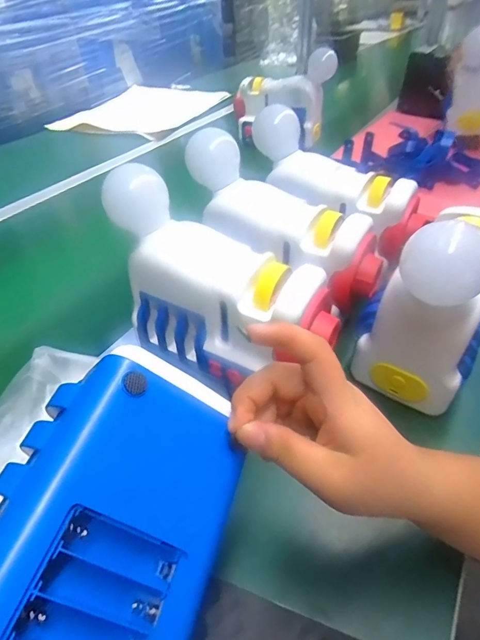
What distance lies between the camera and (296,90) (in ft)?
2.755

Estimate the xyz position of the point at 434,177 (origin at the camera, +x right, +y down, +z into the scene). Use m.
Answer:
(0.366, -0.268, 0.736)

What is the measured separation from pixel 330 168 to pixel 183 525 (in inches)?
17.08

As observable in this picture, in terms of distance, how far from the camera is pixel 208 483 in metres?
0.204

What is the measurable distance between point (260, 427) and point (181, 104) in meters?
1.299

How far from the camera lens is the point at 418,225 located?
0.475 metres

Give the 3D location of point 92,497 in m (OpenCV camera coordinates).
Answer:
(-0.064, 0.078, 0.171)

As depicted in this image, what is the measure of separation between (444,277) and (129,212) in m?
0.263

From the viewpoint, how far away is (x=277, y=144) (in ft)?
1.632

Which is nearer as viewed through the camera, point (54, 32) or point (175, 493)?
point (175, 493)

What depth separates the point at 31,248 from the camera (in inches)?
34.27

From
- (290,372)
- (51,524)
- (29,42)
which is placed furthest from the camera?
(29,42)

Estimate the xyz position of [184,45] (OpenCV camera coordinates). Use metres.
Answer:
(-0.231, -1.144, 1.631)

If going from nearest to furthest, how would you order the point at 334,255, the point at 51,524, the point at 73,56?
1. the point at 51,524
2. the point at 334,255
3. the point at 73,56

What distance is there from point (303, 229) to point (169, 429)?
0.888 feet

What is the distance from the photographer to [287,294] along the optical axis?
319 mm

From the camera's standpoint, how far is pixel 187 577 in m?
0.183

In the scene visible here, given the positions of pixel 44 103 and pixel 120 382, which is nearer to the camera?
pixel 120 382

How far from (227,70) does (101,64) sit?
0.798 metres

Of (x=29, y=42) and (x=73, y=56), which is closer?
(x=29, y=42)

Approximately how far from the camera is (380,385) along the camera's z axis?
0.386 meters

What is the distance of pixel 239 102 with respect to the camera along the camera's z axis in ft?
3.053

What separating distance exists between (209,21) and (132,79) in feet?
1.832
